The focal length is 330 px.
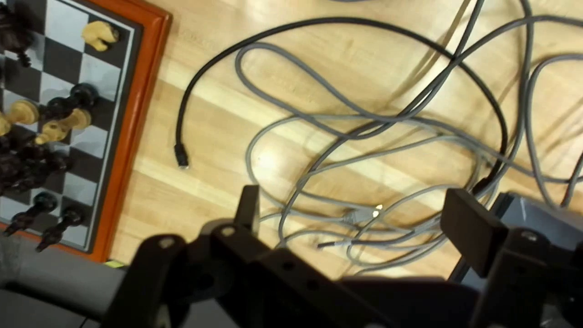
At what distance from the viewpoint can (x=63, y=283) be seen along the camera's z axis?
5.950 feet

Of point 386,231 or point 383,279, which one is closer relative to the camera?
point 383,279

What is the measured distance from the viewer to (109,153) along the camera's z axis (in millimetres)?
392

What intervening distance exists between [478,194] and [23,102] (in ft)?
1.734

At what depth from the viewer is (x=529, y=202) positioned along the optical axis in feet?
1.355

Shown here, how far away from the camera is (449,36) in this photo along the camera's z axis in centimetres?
33.9

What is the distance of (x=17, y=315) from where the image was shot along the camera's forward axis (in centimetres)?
168.7

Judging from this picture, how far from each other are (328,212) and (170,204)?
0.211 m

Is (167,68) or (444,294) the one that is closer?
(444,294)

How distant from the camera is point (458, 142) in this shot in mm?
385

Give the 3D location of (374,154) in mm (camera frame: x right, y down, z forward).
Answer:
(98, -12, 396)

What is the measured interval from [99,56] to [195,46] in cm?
9.6

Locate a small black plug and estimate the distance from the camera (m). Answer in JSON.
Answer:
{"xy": [180, 156], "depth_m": 0.401}

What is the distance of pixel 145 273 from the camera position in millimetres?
91

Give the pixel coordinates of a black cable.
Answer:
[337, 20]

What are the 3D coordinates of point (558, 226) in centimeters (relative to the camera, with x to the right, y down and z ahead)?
(34.0, 8.0, 42.7)

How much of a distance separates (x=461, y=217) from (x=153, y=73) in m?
0.329

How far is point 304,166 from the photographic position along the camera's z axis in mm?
412

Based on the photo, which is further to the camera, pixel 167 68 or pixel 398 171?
pixel 398 171
